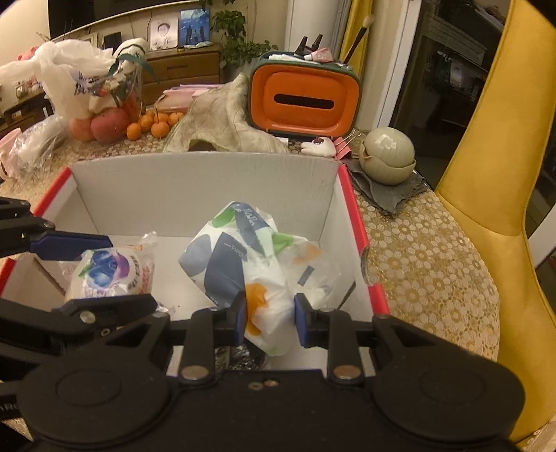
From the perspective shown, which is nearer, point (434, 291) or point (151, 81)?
point (434, 291)

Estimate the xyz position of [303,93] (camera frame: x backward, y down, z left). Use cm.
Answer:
(-37.6, -23.7, -4.9)

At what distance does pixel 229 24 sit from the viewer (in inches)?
45.89

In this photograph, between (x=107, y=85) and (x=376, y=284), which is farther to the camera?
(x=107, y=85)

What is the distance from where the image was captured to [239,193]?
240 millimetres

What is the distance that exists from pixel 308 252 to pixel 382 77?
1461 millimetres

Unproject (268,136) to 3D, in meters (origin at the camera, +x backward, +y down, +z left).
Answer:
(-0.389, -0.159, 0.007)

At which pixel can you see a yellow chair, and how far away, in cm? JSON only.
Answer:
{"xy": [487, 174], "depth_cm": 29.8}

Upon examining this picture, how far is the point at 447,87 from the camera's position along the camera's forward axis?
56.74 inches

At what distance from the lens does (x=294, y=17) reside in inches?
42.66

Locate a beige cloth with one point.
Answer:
[222,122]

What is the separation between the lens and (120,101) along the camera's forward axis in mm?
390

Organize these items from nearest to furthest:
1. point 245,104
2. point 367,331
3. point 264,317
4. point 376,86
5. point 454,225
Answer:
point 367,331 → point 264,317 → point 454,225 → point 245,104 → point 376,86

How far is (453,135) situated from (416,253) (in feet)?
7.402

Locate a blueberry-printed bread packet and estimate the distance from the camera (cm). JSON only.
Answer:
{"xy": [108, 271], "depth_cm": 12.2}

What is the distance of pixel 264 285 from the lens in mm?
132

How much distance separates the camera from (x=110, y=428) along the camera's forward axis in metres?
0.032

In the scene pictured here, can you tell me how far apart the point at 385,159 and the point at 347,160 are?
76mm

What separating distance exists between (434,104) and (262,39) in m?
1.418

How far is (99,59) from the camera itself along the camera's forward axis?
1.123 feet
